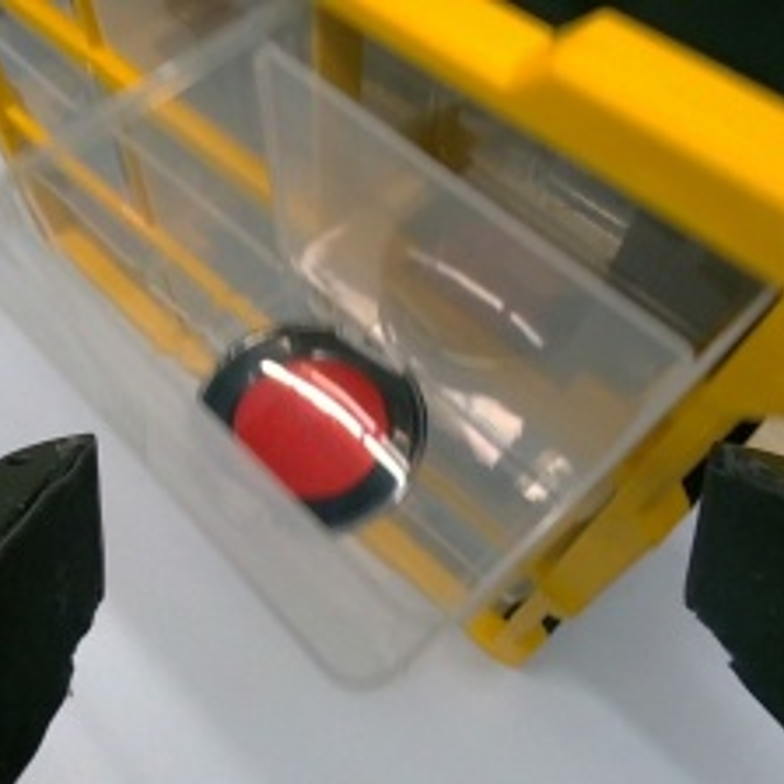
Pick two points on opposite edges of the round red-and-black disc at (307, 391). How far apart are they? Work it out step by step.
Actual span ≈ 5.6 cm
Edges: (253, 337), (404, 488)
Span in the image = √((404 - 253)² + (488 - 337)²) = 214 px
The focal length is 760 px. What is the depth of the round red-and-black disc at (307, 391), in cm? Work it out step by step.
Depth = focal length × actual span / span in the image = 760 × 5.6 / 214 = 19.9 cm
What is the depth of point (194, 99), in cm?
16.8
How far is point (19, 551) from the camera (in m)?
0.074
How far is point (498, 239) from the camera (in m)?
0.152
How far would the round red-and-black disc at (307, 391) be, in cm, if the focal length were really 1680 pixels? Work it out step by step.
Depth = focal length × actual span / span in the image = 1680 × 5.6 / 214 = 44.0 cm
